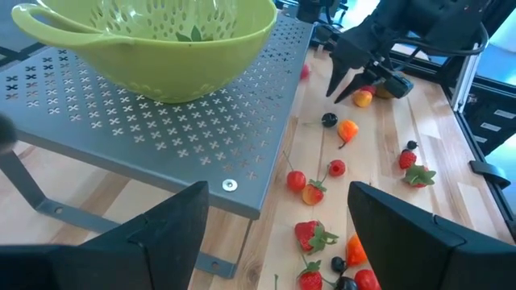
Suppose a camera move to centre the light green colander is too small. Which side of centre will the light green colander still be on, left or right?
Answer:
Left.
Is the light green colander's pixel column index in the image higher than the dark round berry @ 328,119's?
Answer:
No.
If two balls were rolled at equal speed straight from the camera, one to the strawberry @ 314,238 and one to the light green colander, which object would be hit later, the strawberry @ 314,238 or the light green colander?
Answer:
The strawberry.
If the arm drove the camera straight at either of the dark round berry or the light green colander at the same speed, which would leave less time to stop before impact?
Answer:
The light green colander.
If the camera may only move in a straight line, which of the dark round berry or the strawberry @ 314,238 is the shorter trip to bump?
Answer:
The strawberry.
With y pointing up, when moving the mouse from the strawberry @ 314,238 to the dark round berry, is the vertical offset positive or negative?
Answer:
Positive.
